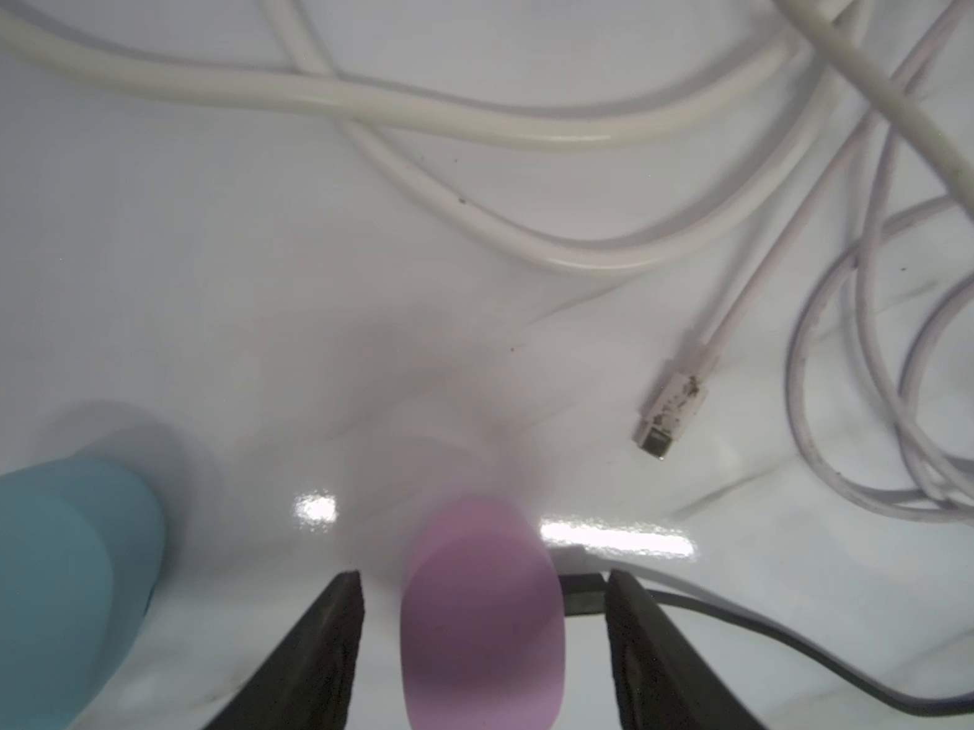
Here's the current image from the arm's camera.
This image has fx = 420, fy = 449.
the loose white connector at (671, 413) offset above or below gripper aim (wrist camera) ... Up: 2.1 centimetres.
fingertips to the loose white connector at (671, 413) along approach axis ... 4.0 centimetres.
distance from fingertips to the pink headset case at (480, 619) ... 0.4 centimetres.
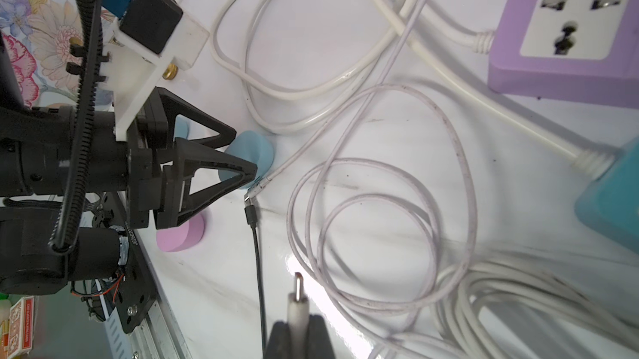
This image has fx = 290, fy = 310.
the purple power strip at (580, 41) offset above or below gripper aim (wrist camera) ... Up: 8.0 centimetres.
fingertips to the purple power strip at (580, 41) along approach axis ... 9.2 centimetres.
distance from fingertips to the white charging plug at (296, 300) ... 1.8 centimetres.
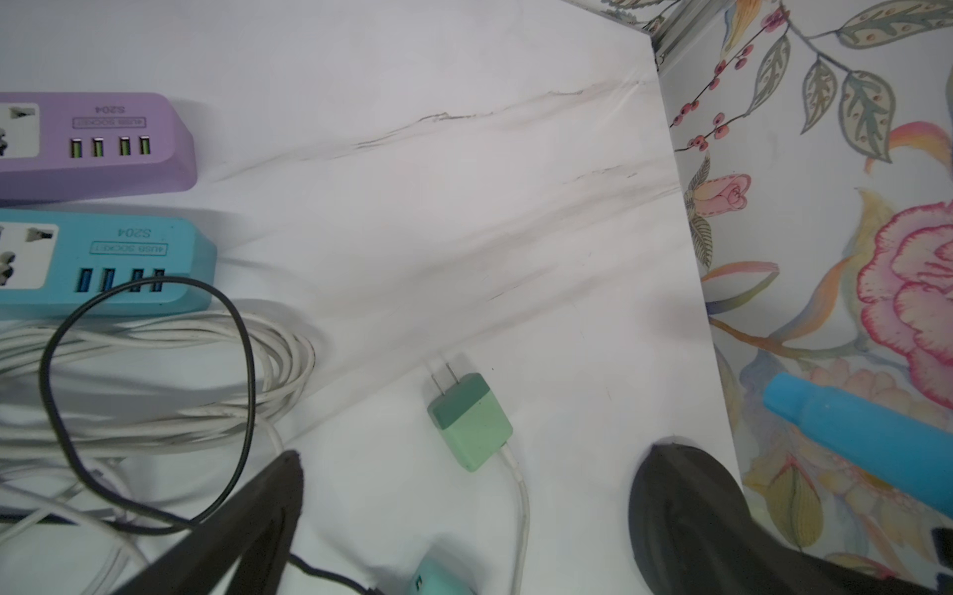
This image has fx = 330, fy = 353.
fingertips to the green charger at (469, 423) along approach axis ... 9.4 centimetres.
